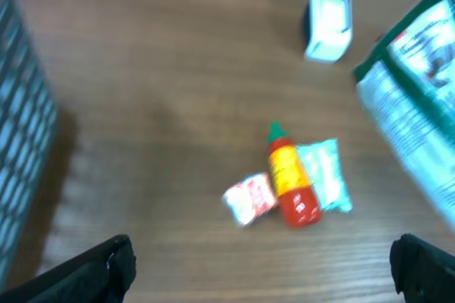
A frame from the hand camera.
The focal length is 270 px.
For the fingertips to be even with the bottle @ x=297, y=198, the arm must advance 25.3 cm.
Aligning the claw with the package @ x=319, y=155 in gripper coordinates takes 9.0 cm right and 13.5 cm down.
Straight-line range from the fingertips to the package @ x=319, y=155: 37.8 cm.
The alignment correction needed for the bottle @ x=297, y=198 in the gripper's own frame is 4.4 cm right and 16.0 cm down.
